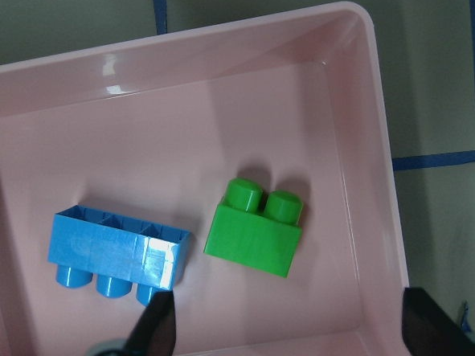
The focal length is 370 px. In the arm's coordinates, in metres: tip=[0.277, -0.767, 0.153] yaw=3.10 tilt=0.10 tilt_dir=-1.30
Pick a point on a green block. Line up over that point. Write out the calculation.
Green block: pixel (249, 235)
Going straight down, the gripper lands at: (280, 240)
Offset right in the image ≈ -0.022 m
Offset up in the image ≈ 0.004 m
Image right, in the arm's axes = (cos(yaw), sin(yaw)) = (cos(3.10), sin(3.10)) = (-0.999, 0.042)
Image up, in the arm's axes = (-sin(yaw), cos(yaw)) = (-0.042, -0.999)
Move = offset right * image right + offset up * image up = -0.022 * (-0.999, 0.042) + 0.004 * (-0.042, -0.999) = (0.022, -0.005) m
Goal = tip + move = (0.277, -0.767) + (0.022, -0.005) = (0.299, -0.772) m
Length of the move = sqrt(0.022^2 + (-0.005)^2) = 0.023 m
Lined up already (within 0.02 m)? 0.023 >= 0.02, so no
